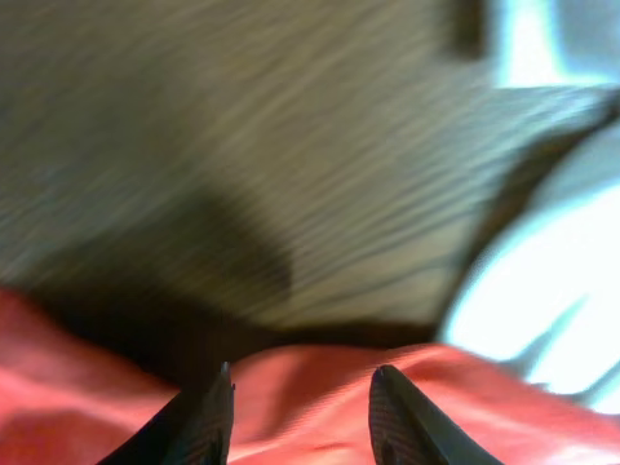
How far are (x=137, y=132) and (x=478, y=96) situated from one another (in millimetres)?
83

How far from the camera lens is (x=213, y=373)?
0.138 metres

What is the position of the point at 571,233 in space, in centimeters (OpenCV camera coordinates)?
(6.9, 0.0, 11.2)

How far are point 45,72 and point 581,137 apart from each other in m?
0.130

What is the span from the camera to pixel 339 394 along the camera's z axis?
0.410 feet

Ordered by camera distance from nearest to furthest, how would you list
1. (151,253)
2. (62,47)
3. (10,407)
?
(62,47) < (151,253) < (10,407)

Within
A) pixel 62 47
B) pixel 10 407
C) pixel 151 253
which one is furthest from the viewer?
pixel 10 407

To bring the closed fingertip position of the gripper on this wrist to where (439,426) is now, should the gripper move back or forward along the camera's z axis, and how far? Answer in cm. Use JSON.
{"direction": "back", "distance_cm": 3.0}

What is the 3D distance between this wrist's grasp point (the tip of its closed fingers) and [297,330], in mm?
34

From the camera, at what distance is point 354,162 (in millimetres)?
106

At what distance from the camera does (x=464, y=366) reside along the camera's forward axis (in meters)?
0.133

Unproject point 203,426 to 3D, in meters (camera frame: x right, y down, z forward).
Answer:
(-0.018, 0.033, 0.070)

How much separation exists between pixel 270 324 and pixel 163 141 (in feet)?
0.203

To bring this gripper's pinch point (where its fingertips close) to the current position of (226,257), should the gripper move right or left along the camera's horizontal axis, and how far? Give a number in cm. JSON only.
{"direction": "left", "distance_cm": 2.1}

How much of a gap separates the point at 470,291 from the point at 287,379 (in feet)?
0.198

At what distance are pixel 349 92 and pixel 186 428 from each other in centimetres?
7.7

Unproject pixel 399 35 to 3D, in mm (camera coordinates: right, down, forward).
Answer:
(20, -44, 93)

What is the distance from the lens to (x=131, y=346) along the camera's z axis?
13.3 cm

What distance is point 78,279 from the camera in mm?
122

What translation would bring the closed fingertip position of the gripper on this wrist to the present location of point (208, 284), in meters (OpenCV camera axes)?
(-0.027, -0.019, 0.028)

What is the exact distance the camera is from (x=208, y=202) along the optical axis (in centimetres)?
11.1

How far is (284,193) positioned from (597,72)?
0.252ft

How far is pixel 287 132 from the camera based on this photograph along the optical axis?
4.05 inches

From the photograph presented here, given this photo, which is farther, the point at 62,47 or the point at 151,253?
the point at 151,253

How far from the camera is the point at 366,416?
0.139 meters

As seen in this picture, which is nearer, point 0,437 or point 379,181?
point 379,181

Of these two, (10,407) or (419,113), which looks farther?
(10,407)
